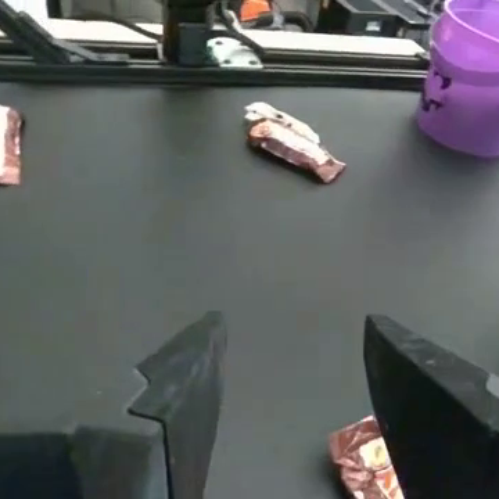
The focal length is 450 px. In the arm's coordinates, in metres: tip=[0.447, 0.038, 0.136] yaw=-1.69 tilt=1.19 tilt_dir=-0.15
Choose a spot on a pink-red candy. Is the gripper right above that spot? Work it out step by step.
Pink-red candy: at (362, 458)
Where the gripper would land: below the image
Error right in the image: about 0.049 m
Error up in the image: about 0.024 m
Image right, in the arm's axes = (cos(yaw), sin(yaw)) = (cos(-1.69), sin(-1.69)) = (-0.119, -0.993)
Image up, in the arm's axes = (-sin(yaw), cos(yaw)) = (0.993, -0.119)
Move = error right * image right + error up * image up = 0.049 * (-0.119, -0.993) + 0.024 * (0.993, -0.119) = (0.018, -0.052) m
Target = tip + move = (0.447, 0.038) + (0.018, -0.052) = (0.465, -0.014) m
Length of the move = sqrt(0.018^2 + (-0.052)^2) = 0.055 m
Lined up (within 0.02 m)? 0.055 >= 0.02, so no
